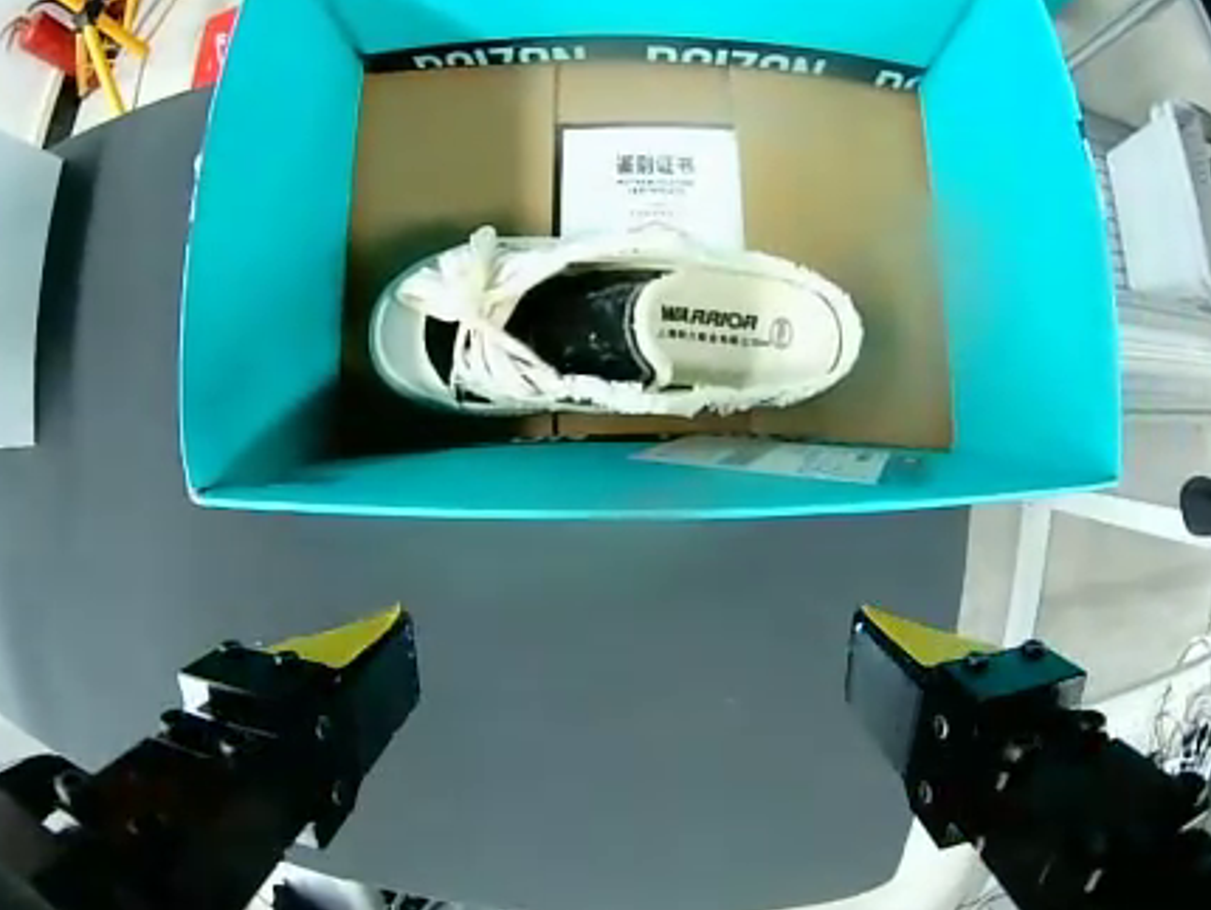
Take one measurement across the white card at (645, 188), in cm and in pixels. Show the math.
Actual size ≈ 10.9 cm
Edge pixels: (561, 188), (739, 188)
Apparent size = 739 - 561 = 178 px
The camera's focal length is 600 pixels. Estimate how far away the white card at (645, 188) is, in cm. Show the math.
Depth = focal length * actual size / apparent size = 600 * 10.9 / 178 = 36.7 cm
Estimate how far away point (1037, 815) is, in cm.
4.6
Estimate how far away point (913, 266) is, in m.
0.342
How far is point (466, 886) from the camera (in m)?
0.353
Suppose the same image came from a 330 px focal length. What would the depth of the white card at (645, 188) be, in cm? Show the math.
Depth = focal length * actual size / apparent size = 330 * 10.9 / 178 = 20.2 cm
